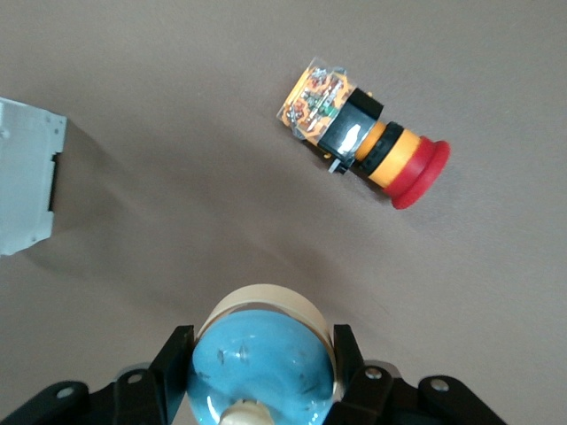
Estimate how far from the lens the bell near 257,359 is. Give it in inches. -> 4.8 inches
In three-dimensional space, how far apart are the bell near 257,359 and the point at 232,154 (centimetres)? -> 10.9 centimetres
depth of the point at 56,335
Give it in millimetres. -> 213 millimetres
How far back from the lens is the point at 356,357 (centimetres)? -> 12.5 centimetres
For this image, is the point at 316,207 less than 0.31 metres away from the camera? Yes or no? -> Yes
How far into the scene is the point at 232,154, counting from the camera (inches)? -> 7.4 inches
